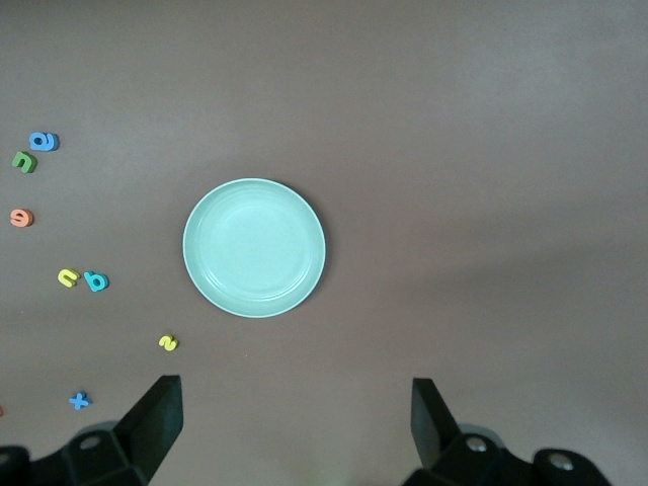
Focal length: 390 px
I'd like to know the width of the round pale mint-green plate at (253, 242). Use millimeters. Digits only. 198
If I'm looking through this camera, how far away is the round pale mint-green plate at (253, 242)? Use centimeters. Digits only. 56
